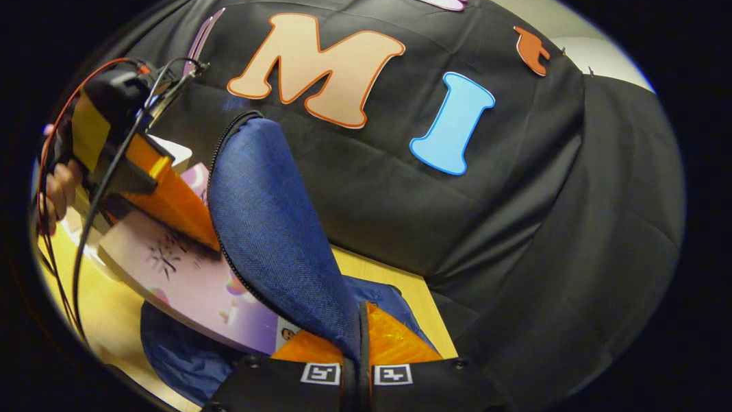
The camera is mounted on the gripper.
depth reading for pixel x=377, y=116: 49.3 centimetres
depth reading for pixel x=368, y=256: 62.6 centimetres
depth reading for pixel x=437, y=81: 46.3 centimetres
